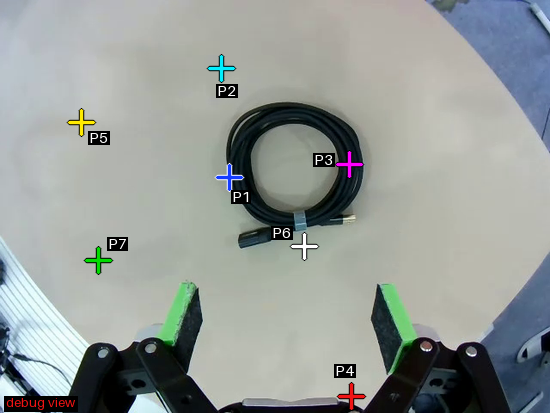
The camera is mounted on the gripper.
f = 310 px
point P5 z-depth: 30 centimeters
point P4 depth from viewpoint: 34 centimeters
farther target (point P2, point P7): Point P7
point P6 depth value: 31 centimeters
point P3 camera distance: 27 centimeters
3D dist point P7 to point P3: 30 centimeters
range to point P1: 29 centimeters
